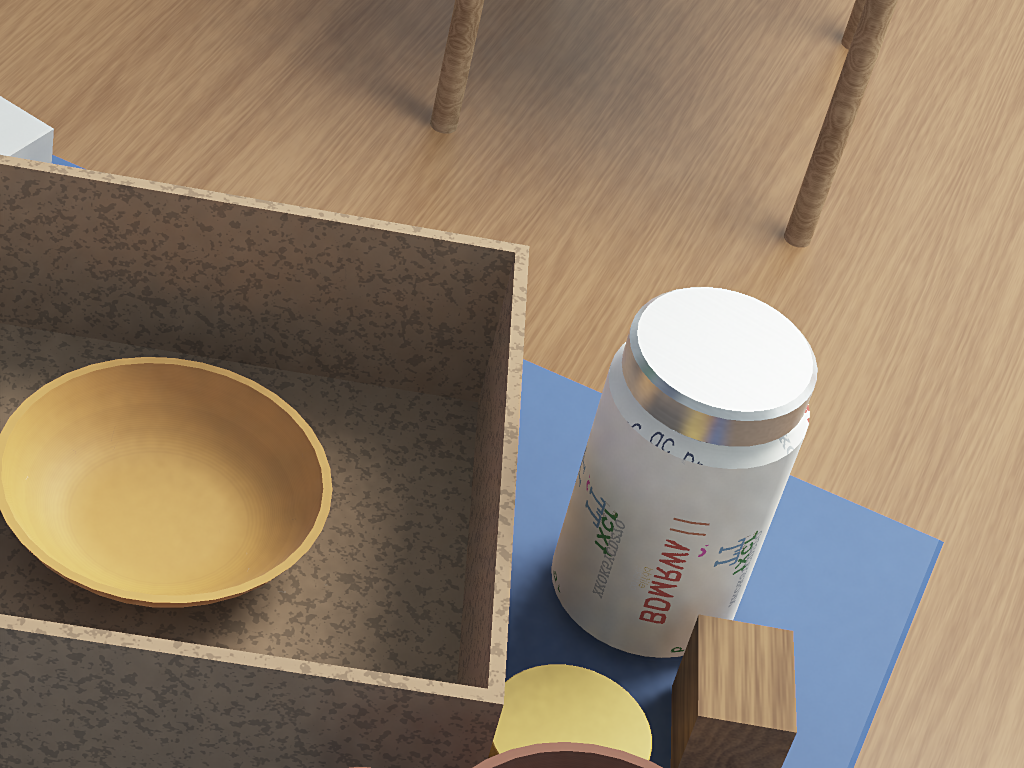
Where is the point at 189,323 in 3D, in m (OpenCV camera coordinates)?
(-0.114, -0.021, 0.808)

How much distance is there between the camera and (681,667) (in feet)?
2.43

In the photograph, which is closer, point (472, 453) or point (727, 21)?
point (472, 453)

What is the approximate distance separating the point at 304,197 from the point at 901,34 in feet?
2.63

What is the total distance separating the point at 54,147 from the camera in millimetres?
2215

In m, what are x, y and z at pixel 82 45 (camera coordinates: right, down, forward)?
(-0.438, -0.345, 2.339)

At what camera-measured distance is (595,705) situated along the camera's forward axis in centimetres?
69.3

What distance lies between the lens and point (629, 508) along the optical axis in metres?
0.71

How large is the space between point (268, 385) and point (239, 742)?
190 mm

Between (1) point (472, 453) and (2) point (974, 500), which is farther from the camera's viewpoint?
(2) point (974, 500)

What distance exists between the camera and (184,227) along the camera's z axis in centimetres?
77.8

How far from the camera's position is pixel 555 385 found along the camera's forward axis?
2.779 ft

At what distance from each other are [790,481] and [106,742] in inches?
11.35

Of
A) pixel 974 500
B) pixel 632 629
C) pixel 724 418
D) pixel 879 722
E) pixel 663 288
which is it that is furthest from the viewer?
pixel 663 288

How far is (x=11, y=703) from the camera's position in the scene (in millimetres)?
646

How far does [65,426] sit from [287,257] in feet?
0.31

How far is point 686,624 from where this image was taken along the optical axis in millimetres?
743

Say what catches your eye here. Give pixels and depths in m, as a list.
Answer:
- bowl (162, 481): 0.766 m
- jar (683, 468): 0.693 m
